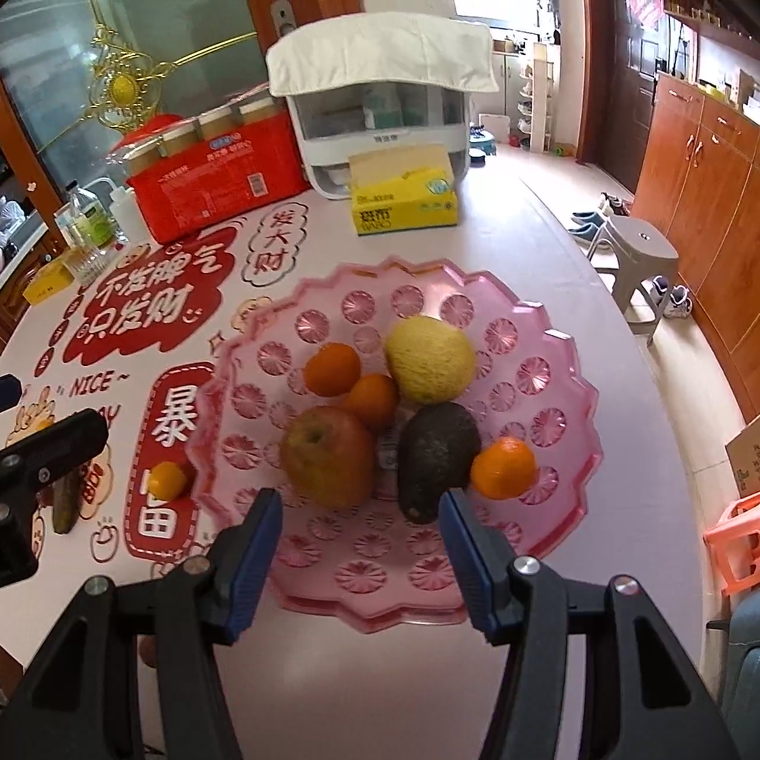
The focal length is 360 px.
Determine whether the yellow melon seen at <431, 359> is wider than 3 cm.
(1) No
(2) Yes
(2)
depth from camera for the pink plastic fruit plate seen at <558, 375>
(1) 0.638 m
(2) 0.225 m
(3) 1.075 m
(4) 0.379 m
(2)
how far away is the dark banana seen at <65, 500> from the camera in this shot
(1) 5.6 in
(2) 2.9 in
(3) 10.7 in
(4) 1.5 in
(3)
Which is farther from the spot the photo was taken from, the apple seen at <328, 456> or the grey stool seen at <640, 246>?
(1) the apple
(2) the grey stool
(2)
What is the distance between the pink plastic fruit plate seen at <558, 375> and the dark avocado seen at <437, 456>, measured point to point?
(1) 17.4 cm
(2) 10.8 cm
(2)
